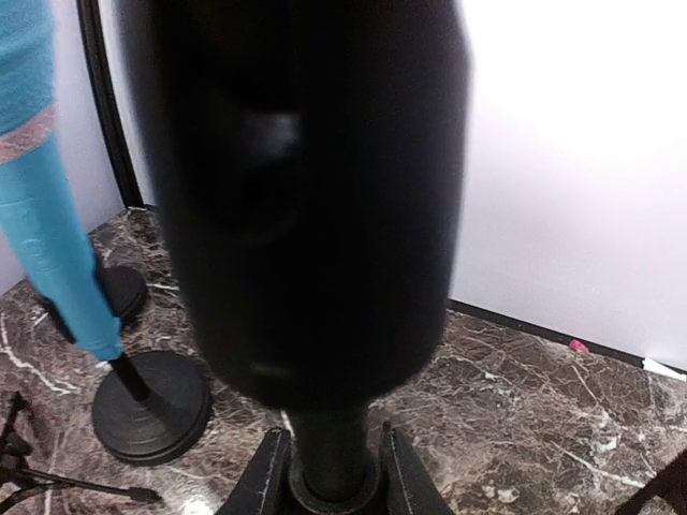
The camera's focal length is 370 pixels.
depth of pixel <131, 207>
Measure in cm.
Approx. 58.5 centimeters
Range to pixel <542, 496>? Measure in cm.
Approx. 19.9 centimeters
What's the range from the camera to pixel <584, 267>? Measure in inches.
Approx. 11.7 inches
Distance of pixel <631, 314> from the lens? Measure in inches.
Approx. 11.4 inches
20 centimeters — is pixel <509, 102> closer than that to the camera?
No
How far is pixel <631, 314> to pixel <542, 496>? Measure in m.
Approx. 0.212 meters
